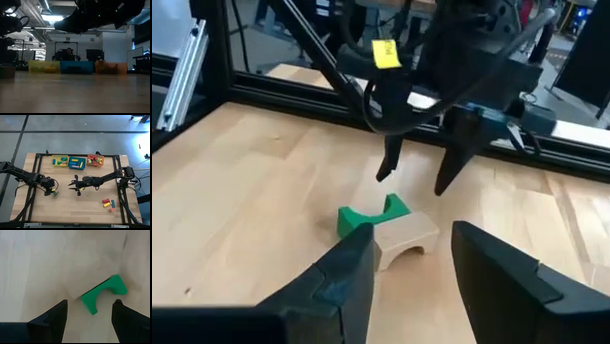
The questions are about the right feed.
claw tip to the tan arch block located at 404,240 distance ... 17.1 cm.
